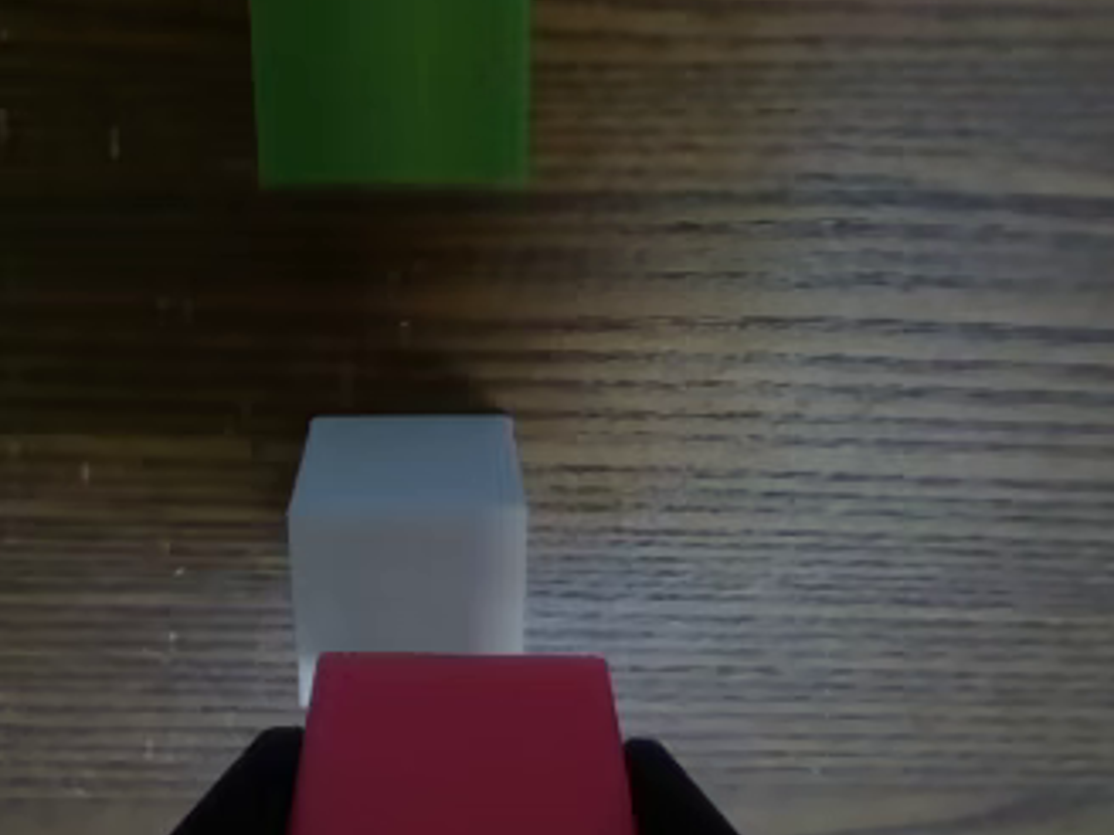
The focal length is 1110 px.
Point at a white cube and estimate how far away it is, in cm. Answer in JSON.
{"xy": [405, 548], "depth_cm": 12.0}
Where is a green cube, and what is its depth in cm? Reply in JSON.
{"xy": [388, 32], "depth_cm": 10.1}
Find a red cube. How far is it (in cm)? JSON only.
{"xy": [460, 823], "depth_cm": 8.1}
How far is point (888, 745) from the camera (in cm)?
16.3
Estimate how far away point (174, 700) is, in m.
0.16
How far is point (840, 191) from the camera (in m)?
0.14
